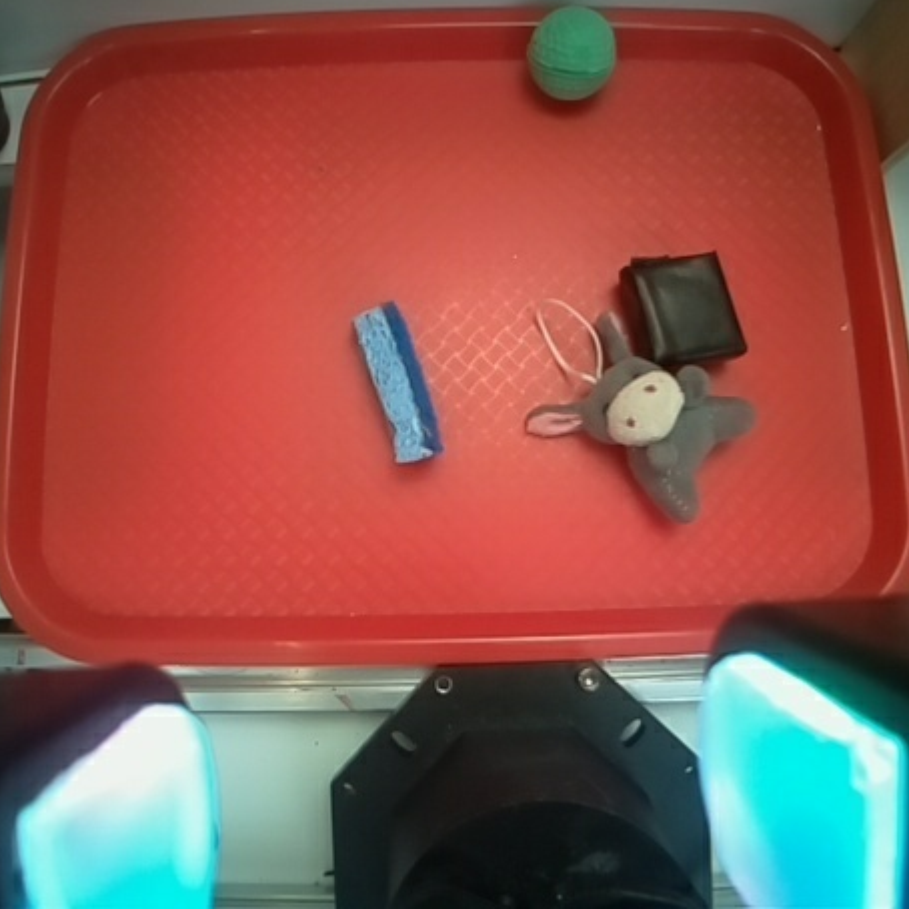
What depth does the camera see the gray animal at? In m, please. 0.258
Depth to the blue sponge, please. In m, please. 0.272
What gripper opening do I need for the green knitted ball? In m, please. 0.040
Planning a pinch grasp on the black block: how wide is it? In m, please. 0.041
